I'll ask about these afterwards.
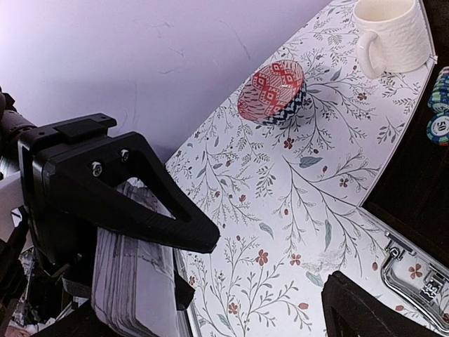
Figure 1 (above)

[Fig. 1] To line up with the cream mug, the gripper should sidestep right.
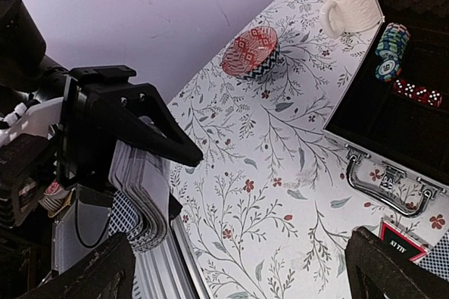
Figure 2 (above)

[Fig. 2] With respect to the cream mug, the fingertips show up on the left side of the frame.
